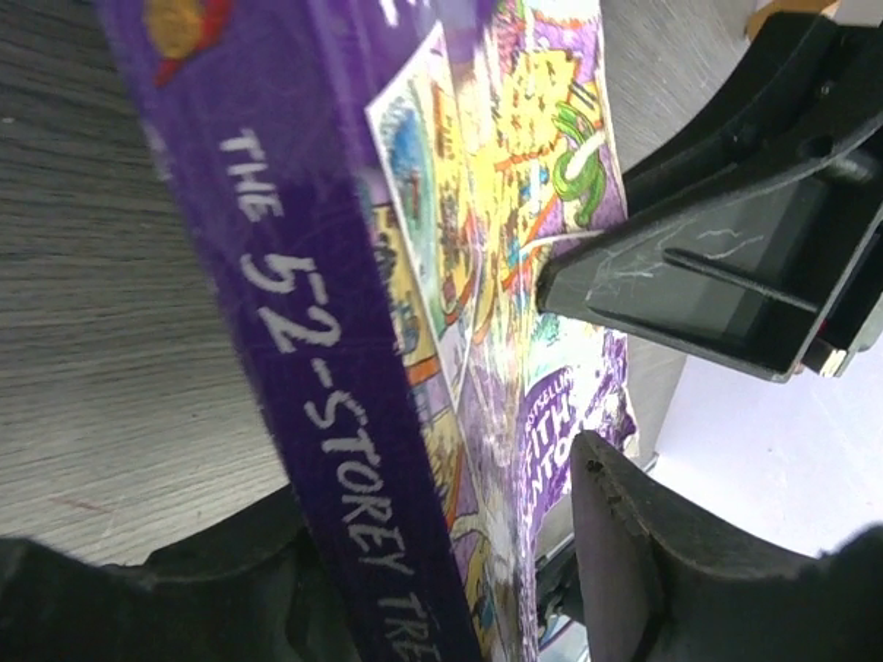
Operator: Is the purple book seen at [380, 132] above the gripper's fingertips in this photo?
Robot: Yep
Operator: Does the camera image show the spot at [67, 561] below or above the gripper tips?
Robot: Below
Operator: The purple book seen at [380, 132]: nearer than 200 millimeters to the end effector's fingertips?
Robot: Yep
